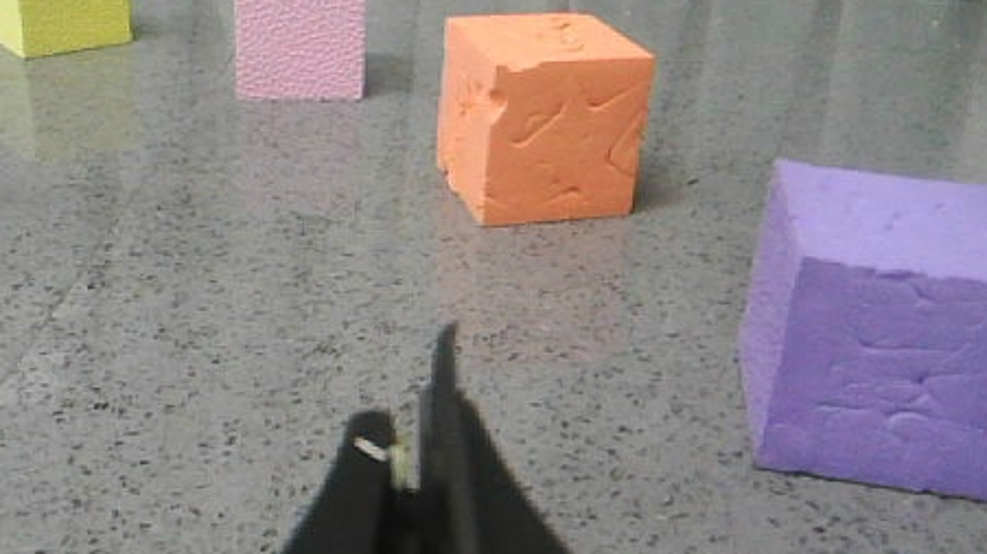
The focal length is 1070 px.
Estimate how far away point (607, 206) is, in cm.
39.9
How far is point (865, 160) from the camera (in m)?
0.461
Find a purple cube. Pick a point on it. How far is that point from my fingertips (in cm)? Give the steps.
Where the fingertips would meet: pixel (423, 489), depth ≈ 11.7 cm
Purple cube: pixel (907, 316), depth ≈ 24.4 cm
Forward = object depth - fingertip depth = 24.4 - 11.7 = 12.7 cm
Right of the fingertips ≈ 11.2 cm
Down from the fingertips ≈ -0.4 cm
Distance = sqrt(forward^2 + right^2 + down^2) = sqrt(12.7^2 + 11.2^2 + (-0.4)^2) = 16.9 cm
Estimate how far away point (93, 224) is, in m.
0.382
